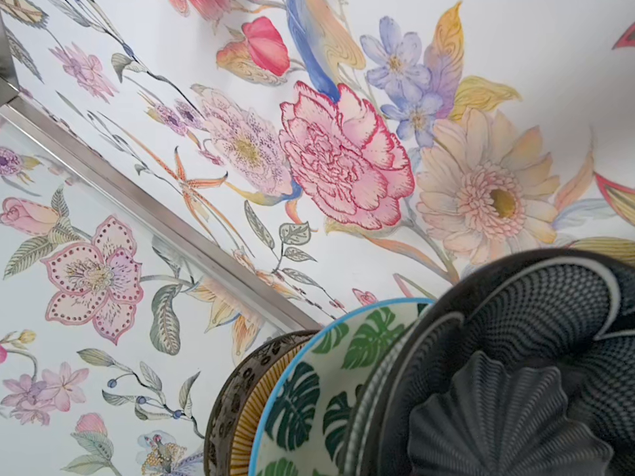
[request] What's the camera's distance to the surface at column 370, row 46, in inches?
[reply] approximately 10.0 inches
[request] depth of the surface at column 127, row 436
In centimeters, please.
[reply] approximately 68.5 centimeters
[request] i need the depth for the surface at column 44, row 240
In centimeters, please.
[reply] approximately 69.8 centimeters
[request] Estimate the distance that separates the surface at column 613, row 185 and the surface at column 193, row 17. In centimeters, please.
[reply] approximately 29.4 centimeters
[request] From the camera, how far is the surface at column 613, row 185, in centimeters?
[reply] approximately 21.7 centimeters
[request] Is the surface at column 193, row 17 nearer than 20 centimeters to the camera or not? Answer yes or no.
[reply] no
